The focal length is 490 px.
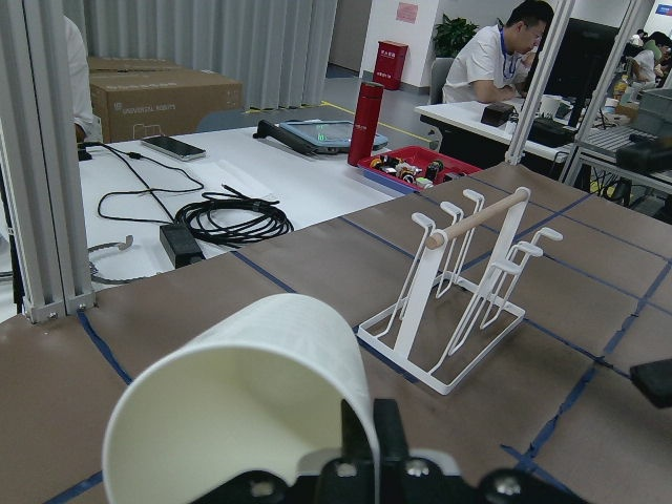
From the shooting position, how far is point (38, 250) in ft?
1.597

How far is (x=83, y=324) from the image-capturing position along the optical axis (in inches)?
21.22

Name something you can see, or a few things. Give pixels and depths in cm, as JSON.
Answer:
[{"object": "desk", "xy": [454, 112], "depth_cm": 213.5}]

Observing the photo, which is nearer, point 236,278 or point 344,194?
point 236,278

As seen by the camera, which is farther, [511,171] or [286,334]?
[511,171]

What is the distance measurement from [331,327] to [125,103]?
2.848m

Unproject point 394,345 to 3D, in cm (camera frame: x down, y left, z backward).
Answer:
(11.4, -6.9, -60.5)

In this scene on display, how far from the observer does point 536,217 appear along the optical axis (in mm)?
1061

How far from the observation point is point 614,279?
0.865 meters

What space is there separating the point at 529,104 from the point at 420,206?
0.506 m

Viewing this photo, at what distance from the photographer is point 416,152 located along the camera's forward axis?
4.783 feet

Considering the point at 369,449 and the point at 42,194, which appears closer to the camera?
the point at 369,449

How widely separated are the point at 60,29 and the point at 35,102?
66 millimetres

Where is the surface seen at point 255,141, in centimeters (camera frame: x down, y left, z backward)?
(-33.1, 24.3, -142.8)

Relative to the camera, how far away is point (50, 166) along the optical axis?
461 millimetres

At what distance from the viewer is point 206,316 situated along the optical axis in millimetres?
594

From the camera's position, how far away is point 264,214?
1015mm

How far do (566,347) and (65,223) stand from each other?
2.077ft
